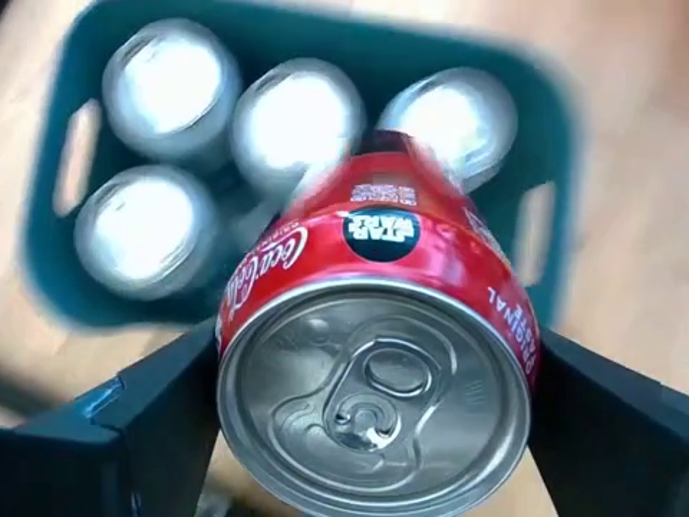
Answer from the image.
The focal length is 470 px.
**Question:** Say the depth of the red soda can located at (x=379, y=345). I need it in cm. Return JSON.
**Answer:** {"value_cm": 8.1}

**Question:** What's the as-the-crow-flies distance from point (x=669, y=391) to the red soda can located at (x=379, y=345)? I need it in cm. Return JSON.
**Answer:** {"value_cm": 4.4}

**Question:** Find the distance between point (x=472, y=277) and the camera. I need it in cm. Return JSON.
**Answer:** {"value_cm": 8.0}

**Question:** is point (x=316, y=287) closer than 3.5 centimetres to the camera
Return JSON.
**Answer:** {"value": false}

**Question:** Which is farther from the spot the photo was taken from, point (x=669, y=391) or point (x=254, y=488)? Return JSON.
**Answer:** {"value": "point (x=254, y=488)"}

**Question:** Say the depth of point (x=577, y=470). I need it in cm. Return JSON.
**Answer:** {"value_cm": 8.0}

**Question:** Depth reading at point (x=490, y=371)? I need it in cm. Return JSON.
**Answer:** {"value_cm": 8.1}

**Question:** What's the camera depth reading for point (x=533, y=178)? I need it in cm. Return JSON.
**Answer:** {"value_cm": 25.2}

